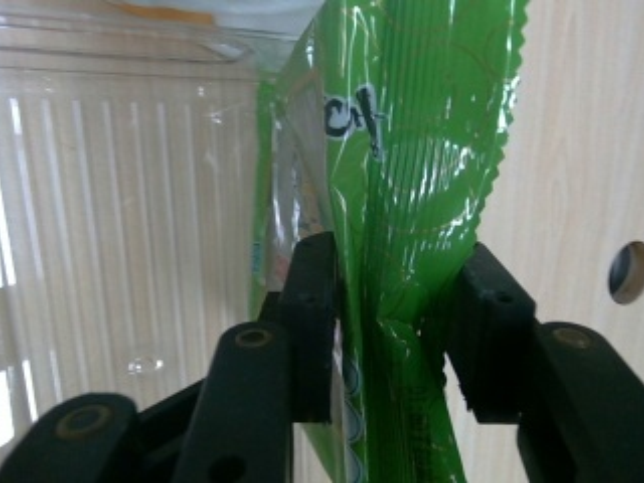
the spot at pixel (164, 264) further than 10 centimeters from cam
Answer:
Yep.
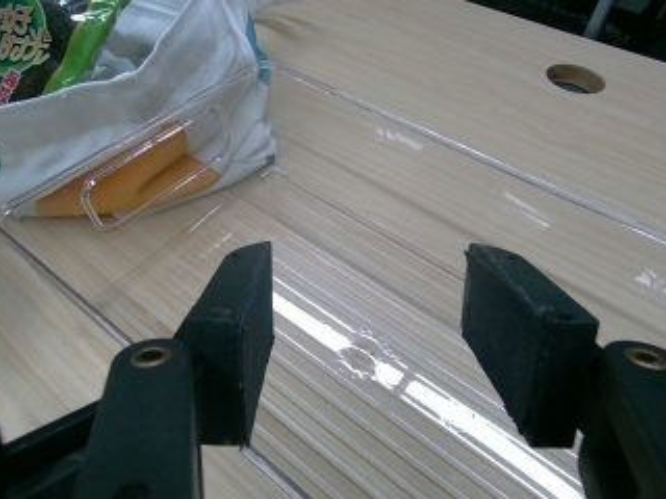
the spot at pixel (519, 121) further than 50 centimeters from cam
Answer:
Nope.
